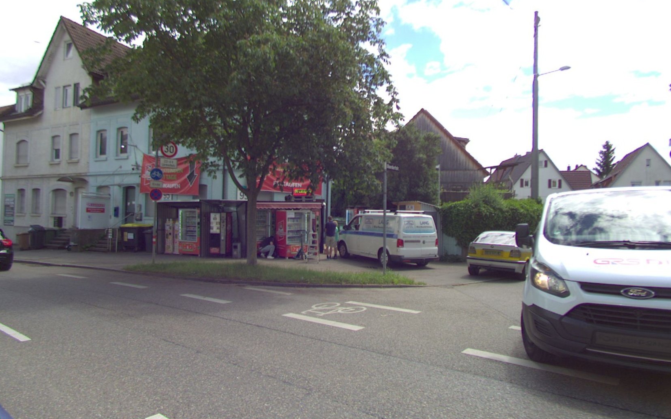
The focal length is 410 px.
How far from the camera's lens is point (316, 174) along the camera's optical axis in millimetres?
12776

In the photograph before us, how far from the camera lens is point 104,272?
507 inches

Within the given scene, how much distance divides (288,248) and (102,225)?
10.8 meters

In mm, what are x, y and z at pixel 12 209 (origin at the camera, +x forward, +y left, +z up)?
(25028, 20764, 13)

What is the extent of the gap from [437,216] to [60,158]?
2146cm

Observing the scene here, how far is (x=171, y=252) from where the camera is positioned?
17.7 meters

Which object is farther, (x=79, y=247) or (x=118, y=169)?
(x=118, y=169)

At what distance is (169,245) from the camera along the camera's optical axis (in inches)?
701

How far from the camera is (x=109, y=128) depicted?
21.3 m

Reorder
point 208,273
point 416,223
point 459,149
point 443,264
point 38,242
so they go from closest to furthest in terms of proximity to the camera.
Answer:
1. point 208,273
2. point 416,223
3. point 443,264
4. point 38,242
5. point 459,149

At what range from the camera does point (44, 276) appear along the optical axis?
36.8ft

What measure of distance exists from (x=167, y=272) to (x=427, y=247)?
8.63m

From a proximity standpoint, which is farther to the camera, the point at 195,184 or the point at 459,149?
the point at 459,149

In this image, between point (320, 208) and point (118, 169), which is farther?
point (118, 169)

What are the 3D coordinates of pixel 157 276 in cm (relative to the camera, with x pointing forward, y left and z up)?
(1187, 531, -194)

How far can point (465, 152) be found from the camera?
2697 cm

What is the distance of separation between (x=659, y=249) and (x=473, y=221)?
509 inches

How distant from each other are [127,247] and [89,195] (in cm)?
539

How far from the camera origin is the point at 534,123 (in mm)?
20862

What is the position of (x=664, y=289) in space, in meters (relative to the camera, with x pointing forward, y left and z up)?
(3.60, -2.77, -0.66)

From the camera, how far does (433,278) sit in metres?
12.4

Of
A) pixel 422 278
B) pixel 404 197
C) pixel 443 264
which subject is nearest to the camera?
pixel 422 278

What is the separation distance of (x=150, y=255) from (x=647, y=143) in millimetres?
54939
